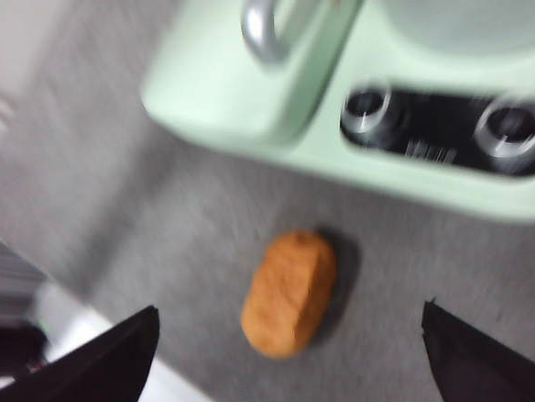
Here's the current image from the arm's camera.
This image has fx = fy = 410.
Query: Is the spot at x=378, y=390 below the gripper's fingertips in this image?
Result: Yes.
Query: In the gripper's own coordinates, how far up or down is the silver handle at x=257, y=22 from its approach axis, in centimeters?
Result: 9.3 centimeters up.
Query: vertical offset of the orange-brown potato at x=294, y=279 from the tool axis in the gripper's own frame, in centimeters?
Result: 7.0 centimeters down.
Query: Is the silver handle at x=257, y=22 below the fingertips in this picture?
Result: No.
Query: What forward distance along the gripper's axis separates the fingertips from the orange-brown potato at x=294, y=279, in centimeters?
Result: 14.6 centimeters.
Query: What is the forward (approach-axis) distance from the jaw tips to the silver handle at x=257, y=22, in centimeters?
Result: 18.9 centimeters.
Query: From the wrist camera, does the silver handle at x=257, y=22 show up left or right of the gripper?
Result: Left.
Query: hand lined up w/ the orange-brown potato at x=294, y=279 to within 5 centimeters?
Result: No.
